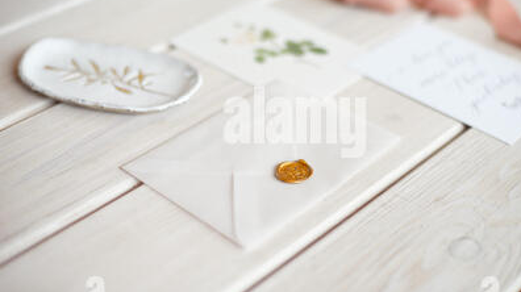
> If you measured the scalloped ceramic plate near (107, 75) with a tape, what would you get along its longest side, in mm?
129
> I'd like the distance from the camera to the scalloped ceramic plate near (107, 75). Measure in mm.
692
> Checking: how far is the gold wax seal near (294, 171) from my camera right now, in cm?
62.8
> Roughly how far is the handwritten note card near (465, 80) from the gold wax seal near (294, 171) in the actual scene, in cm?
17.5
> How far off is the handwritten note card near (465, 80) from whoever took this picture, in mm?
726
